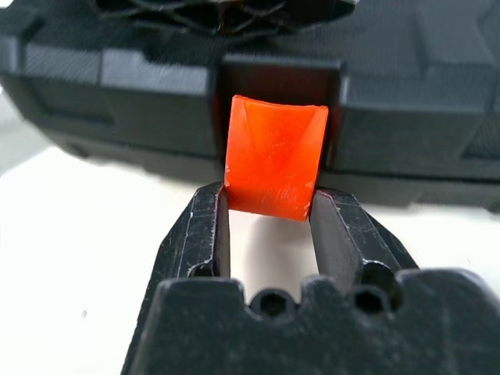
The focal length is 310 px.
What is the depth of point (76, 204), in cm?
13.5
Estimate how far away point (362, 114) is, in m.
0.085
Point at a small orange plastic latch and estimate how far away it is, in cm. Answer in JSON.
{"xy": [275, 140], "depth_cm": 9.6}
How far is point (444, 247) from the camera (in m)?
0.115
